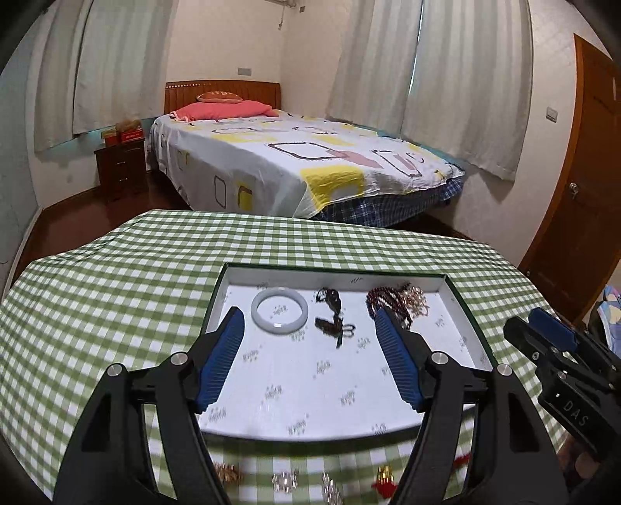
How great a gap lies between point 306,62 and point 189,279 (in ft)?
8.83

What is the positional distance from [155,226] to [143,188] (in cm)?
172.2

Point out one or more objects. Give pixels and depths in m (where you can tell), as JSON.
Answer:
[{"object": "red bead strand", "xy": [379, 299]}, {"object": "checked tablecloth", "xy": [97, 311]}, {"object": "tray", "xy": [462, 307], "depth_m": 0.285}]

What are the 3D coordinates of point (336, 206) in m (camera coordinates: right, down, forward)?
(0.066, -0.114, 0.615)

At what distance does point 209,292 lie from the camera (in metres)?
0.29

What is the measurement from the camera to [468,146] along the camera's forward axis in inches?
49.17

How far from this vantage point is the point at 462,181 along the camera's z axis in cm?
137.6

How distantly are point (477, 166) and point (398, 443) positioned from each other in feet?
5.63

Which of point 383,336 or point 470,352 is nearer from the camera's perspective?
point 383,336

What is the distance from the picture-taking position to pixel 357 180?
630mm

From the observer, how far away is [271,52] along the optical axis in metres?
2.06

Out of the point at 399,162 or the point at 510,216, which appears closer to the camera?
the point at 399,162

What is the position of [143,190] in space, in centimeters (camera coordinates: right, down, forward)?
(-145.7, -51.8, 165.3)

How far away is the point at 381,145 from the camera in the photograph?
119.2 cm

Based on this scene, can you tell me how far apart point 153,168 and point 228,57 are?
4.640 feet

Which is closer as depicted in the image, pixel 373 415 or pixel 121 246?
pixel 373 415

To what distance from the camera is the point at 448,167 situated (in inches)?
50.49

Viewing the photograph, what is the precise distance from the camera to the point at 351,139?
115.0cm
